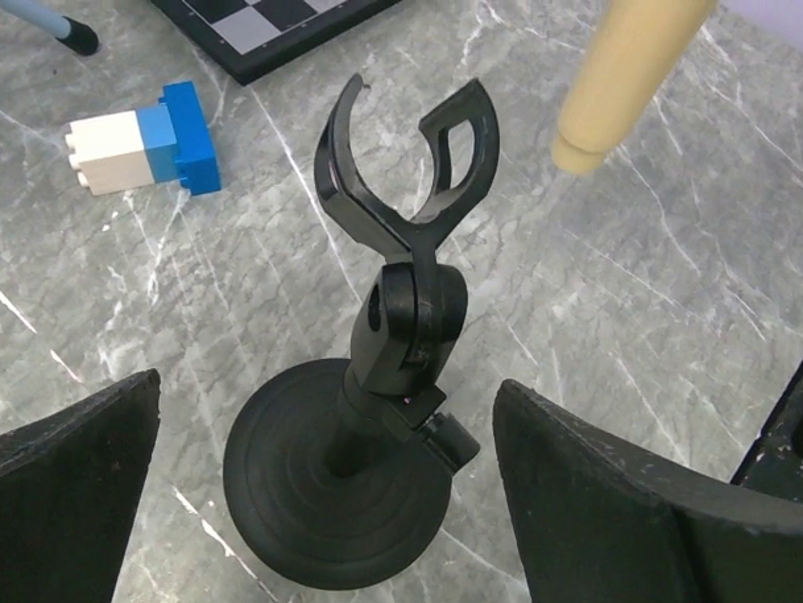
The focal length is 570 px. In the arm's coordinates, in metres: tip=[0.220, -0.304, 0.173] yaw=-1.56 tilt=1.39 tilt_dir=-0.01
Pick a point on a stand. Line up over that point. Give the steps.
Stand: at (344, 458)
Spot straight below the gripper: (304, 496)
Error right in the picture ≈ 0.016 m
Error up in the picture ≈ 0.011 m
Picture right, in the arm's axes = (cos(yaw), sin(yaw)) = (cos(-1.56), sin(-1.56)) = (0.011, -1.000)
Picture up, in the arm's axes = (-sin(yaw), cos(yaw)) = (1.000, 0.011)
Move = error right * picture right + error up * picture up = 0.016 * (0.011, -1.000) + 0.011 * (1.000, 0.011) = (0.011, -0.016) m
Goal = tip + move = (0.220, -0.304) + (0.011, -0.016) = (0.231, -0.320) m
Distance to move = sqrt(0.011^2 + (-0.016)^2) = 0.019 m
Lined up before the move (within 0.02 m)? 0.019 < 0.02, so yes
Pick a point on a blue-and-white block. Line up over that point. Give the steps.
Blue-and-white block: at (139, 148)
Spot straight below the gripper: (304, 496)
Error right in the picture ≈ -0.107 m
Error up in the picture ≈ 0.190 m
Picture right, in the arm's axes = (cos(yaw), sin(yaw)) = (cos(-1.56), sin(-1.56)) = (0.011, -1.000)
Picture up, in the arm's axes = (-sin(yaw), cos(yaw)) = (1.000, 0.011)
Move = error right * picture right + error up * picture up = -0.107 * (0.011, -1.000) + 0.190 * (1.000, 0.011) = (0.189, 0.109) m
Goal = tip + move = (0.220, -0.304) + (0.189, 0.109) = (0.409, -0.195) m
Distance to move = sqrt(0.189^2 + 0.109^2) = 0.218 m
Lined up before the move (within 0.02 m)? 0.218 >= 0.02, so no
